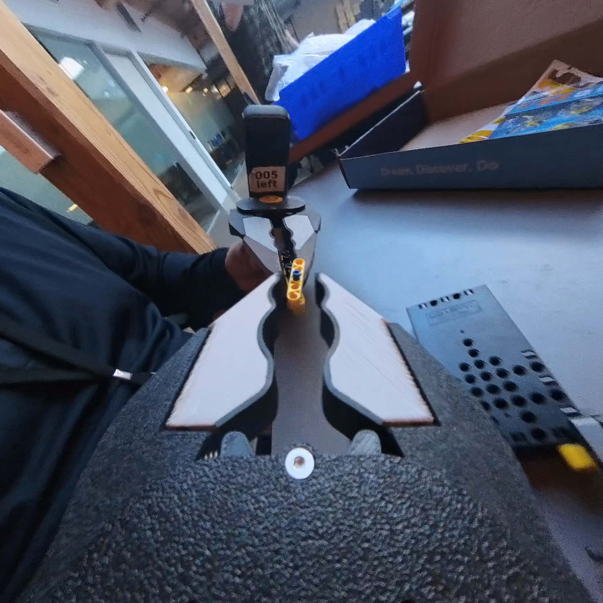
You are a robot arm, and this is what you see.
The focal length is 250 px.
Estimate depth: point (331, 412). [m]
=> Around 0.074 m
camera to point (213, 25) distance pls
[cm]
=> Around 360.4 cm
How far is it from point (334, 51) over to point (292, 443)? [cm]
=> Around 69.3 cm
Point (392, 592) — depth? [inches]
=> Around 1.5 in
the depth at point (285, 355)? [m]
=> Around 0.276 m
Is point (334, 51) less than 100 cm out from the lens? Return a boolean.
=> True
